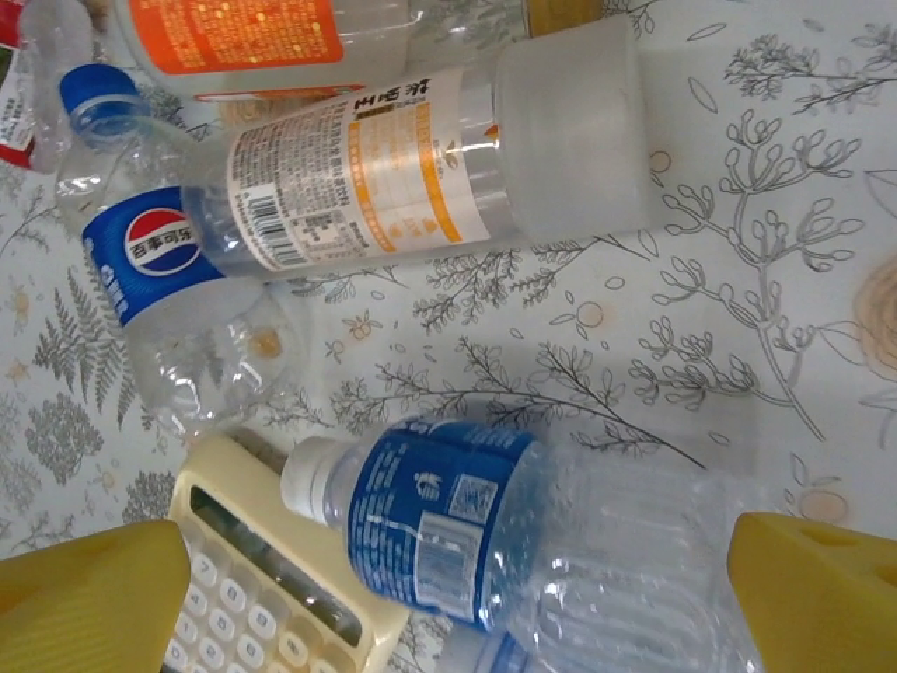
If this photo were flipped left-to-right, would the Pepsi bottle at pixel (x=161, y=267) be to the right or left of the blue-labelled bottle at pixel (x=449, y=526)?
right
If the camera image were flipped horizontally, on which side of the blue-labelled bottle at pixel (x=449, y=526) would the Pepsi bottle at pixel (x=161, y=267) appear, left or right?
right
